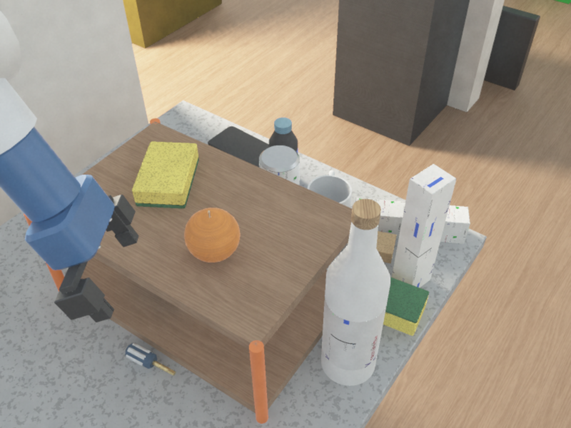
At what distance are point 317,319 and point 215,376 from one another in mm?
168

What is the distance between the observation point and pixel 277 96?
2362mm

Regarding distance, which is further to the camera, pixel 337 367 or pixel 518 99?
pixel 518 99

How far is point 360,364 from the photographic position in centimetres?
77.8

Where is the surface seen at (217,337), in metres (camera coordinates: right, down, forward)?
(-0.097, 0.175, 0.851)

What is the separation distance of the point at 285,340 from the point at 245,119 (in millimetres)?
1517

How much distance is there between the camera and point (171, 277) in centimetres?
73.3

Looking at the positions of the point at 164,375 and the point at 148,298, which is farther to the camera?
the point at 148,298

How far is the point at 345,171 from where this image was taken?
204.3 cm

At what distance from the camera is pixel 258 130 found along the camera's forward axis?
7.242 feet

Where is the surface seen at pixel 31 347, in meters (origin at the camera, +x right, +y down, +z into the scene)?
(-0.365, 0.191, 0.863)

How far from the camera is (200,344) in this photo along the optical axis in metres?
0.84

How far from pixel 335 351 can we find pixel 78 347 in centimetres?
37.4

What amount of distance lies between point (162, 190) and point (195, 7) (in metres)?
2.20

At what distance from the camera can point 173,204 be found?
81.2 centimetres

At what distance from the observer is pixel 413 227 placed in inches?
32.83

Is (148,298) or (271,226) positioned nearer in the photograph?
(271,226)
